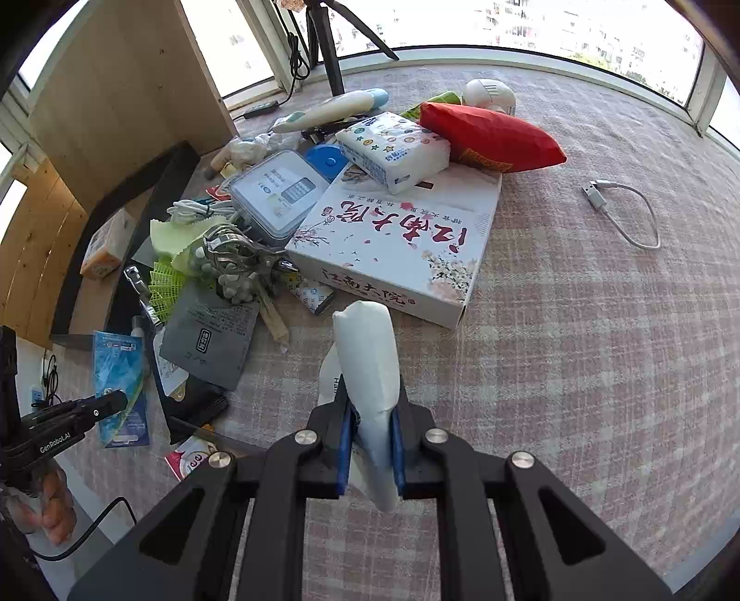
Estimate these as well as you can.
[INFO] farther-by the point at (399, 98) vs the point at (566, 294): 121 mm
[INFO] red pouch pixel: (490, 139)
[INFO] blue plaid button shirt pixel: Can't see any blue plaid button shirt
